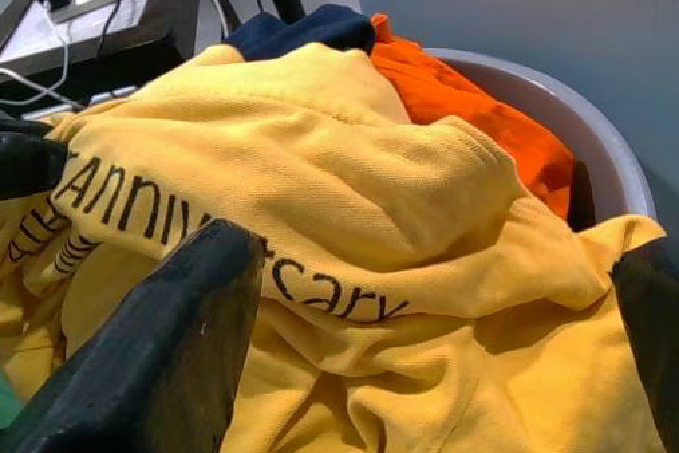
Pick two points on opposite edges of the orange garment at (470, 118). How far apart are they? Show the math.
Real size ≈ 15.2 cm
Opposite edges: (373, 50), (569, 188)
Size in the image = √((569 − 373)² + (188 − 50)²) = 240 px
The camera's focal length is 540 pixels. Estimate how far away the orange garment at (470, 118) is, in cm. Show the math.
Depth = focal length × real size ÷ size in the image = 540 × 15.2 ÷ 240 = 34.2 cm
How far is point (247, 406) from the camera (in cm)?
22.4
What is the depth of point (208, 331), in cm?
7.6
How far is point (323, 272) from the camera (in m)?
0.21
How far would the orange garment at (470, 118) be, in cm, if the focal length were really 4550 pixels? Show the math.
Depth = focal length × real size ÷ size in the image = 4550 × 15.2 ÷ 240 = 288.2 cm
